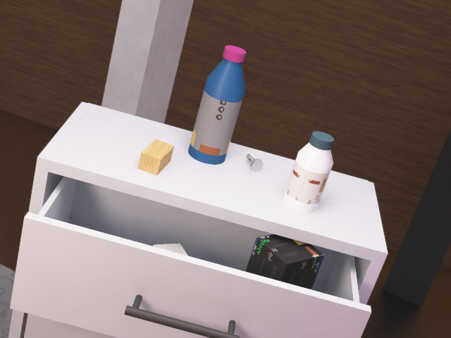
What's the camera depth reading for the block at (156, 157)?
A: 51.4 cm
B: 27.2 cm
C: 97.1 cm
C: 97.1 cm
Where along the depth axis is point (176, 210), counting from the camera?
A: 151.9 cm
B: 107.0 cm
B: 107.0 cm
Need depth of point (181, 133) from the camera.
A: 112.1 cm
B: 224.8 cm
A: 112.1 cm
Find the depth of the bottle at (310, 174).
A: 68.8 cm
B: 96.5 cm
B: 96.5 cm
